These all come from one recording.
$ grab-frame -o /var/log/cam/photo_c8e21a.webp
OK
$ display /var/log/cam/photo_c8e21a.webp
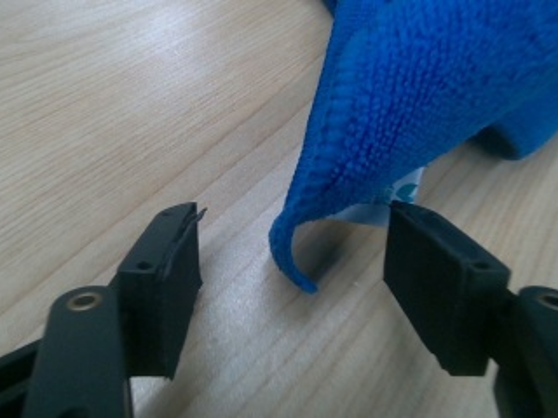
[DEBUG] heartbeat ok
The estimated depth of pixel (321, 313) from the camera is 11 cm.
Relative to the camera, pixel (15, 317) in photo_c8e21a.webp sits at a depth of 10 cm.
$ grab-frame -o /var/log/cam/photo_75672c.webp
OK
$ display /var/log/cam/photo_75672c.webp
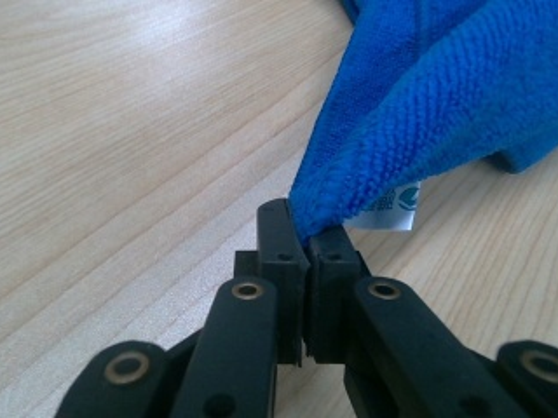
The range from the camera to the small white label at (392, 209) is 11 cm.
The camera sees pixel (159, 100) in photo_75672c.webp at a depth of 14 cm.
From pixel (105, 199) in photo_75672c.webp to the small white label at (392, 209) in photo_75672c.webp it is 9 cm.
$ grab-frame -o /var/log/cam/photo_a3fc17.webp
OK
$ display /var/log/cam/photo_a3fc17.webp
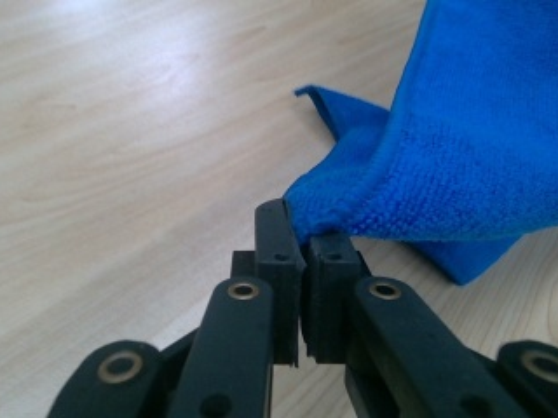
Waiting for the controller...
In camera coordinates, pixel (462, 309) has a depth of 19 cm.
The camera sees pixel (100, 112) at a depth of 23 cm.
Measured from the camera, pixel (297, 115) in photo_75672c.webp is 15 cm away.
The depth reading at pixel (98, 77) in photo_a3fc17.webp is 25 cm.
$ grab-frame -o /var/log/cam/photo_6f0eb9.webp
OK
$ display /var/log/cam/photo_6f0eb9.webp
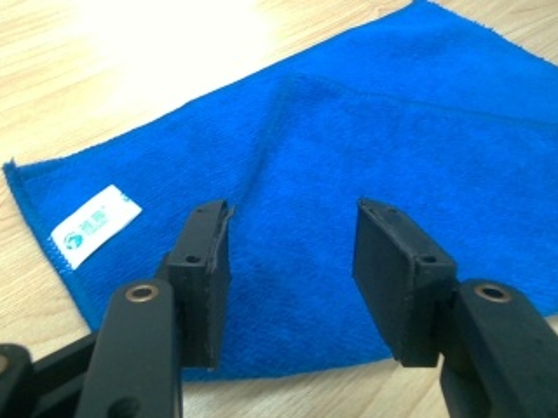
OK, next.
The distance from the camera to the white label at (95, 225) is 16 cm.
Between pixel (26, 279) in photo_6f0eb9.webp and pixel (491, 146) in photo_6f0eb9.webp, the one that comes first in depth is pixel (26, 279) in photo_6f0eb9.webp.
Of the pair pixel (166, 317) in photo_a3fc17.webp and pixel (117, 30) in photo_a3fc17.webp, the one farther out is pixel (117, 30) in photo_a3fc17.webp.
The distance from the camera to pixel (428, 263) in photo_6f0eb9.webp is 7 cm.
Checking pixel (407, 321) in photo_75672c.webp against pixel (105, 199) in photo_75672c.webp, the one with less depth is pixel (407, 321) in photo_75672c.webp.
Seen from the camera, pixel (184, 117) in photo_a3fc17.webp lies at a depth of 24 cm.
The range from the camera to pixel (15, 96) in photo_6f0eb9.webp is 19 cm.
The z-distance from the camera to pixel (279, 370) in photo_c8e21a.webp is 10 cm.
